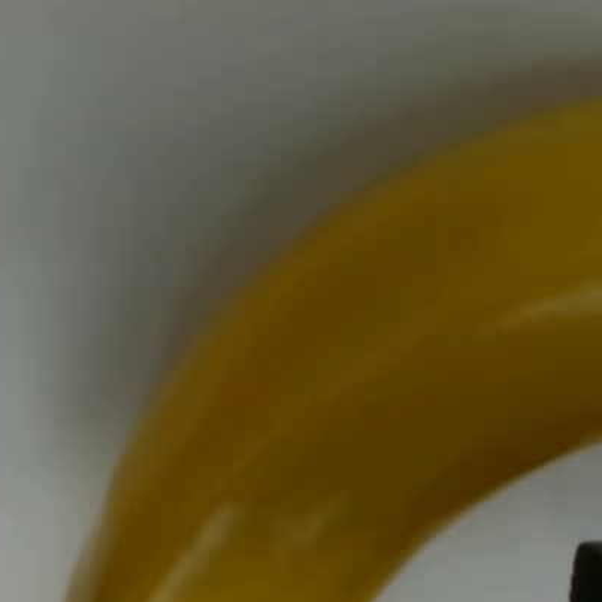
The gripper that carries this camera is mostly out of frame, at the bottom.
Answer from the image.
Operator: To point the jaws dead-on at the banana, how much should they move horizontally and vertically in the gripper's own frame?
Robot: 1cm to the right; 3cm up
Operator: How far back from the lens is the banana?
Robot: 10cm
